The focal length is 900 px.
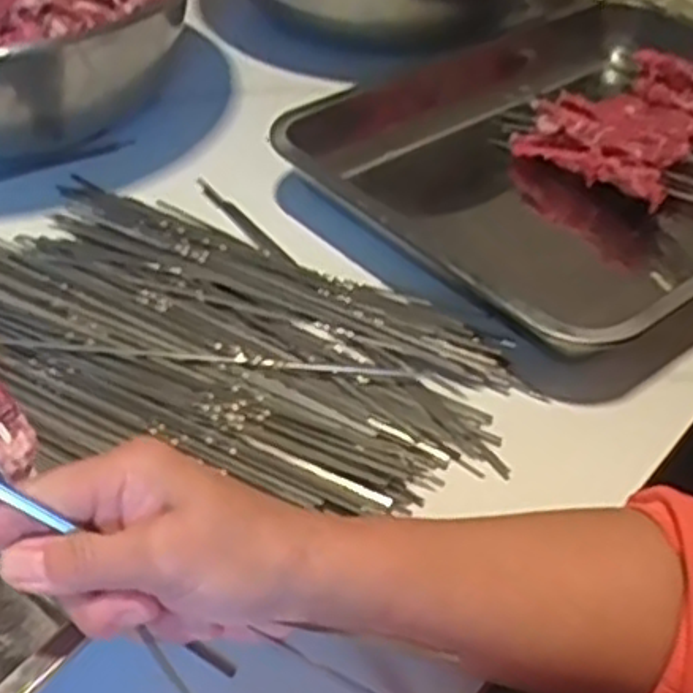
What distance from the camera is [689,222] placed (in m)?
0.70

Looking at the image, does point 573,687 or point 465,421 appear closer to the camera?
point 573,687

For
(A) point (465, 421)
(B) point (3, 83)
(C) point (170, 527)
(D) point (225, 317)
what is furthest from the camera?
(B) point (3, 83)

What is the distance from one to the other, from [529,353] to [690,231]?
0.24m

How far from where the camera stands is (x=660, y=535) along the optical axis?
0.36 metres

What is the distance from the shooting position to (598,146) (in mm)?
662

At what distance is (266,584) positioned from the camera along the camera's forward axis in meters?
0.30

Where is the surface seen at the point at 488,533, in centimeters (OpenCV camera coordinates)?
(5.7, 7.6, 35.3)

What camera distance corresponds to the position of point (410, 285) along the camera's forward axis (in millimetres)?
586

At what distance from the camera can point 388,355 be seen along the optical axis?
0.52m

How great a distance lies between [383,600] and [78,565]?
0.364 feet

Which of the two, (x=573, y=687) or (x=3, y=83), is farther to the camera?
(x=3, y=83)

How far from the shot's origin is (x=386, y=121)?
82.1 cm

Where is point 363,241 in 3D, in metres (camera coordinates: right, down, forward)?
(0.010, -0.066, 0.609)

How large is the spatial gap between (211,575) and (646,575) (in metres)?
0.17

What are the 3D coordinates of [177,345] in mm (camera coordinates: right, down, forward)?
(-95, 1, 511)

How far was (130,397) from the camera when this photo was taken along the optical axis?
47.2 centimetres

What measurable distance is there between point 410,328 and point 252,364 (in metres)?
0.10

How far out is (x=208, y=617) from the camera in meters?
0.30

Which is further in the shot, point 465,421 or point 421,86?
point 421,86

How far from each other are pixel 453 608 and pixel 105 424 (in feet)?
0.71

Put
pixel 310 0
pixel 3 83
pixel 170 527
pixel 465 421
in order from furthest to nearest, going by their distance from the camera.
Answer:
pixel 310 0
pixel 3 83
pixel 465 421
pixel 170 527
